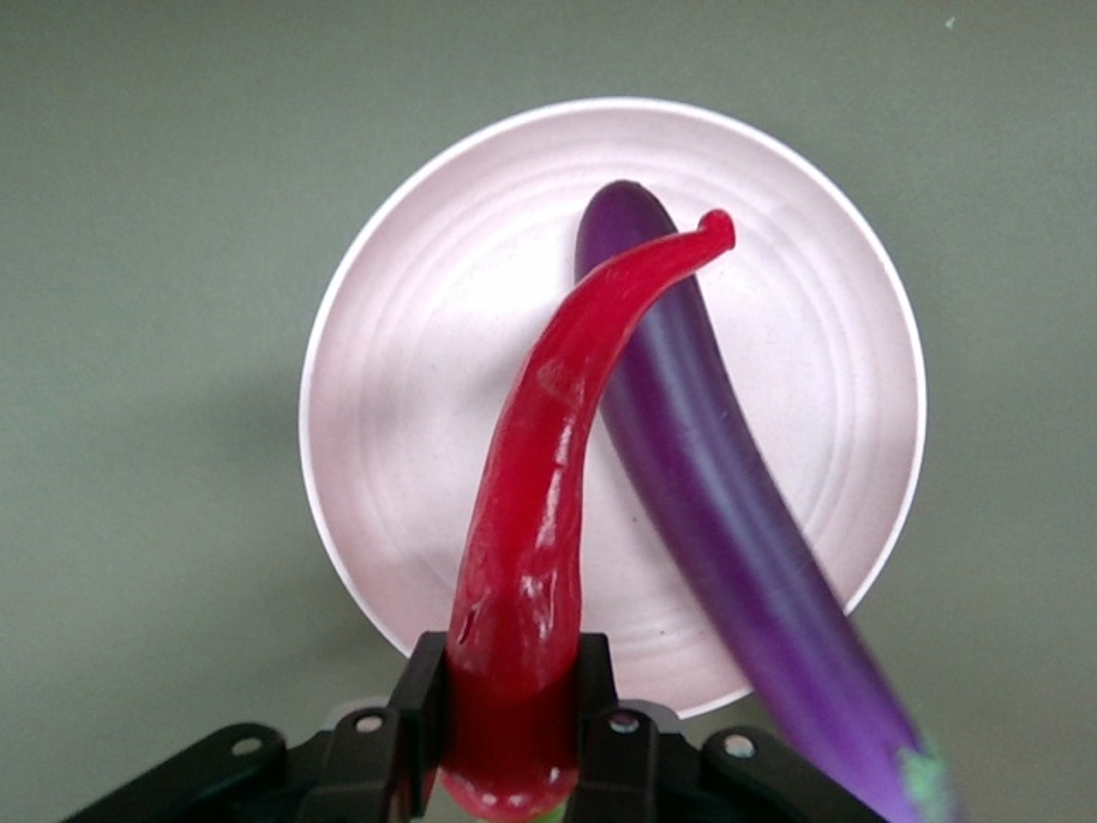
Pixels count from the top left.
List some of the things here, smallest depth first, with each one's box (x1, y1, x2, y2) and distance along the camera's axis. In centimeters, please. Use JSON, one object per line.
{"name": "purple eggplant", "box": [574, 182, 963, 823], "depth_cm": 17.6}
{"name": "white plate", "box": [300, 98, 926, 715], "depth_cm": 21.1}

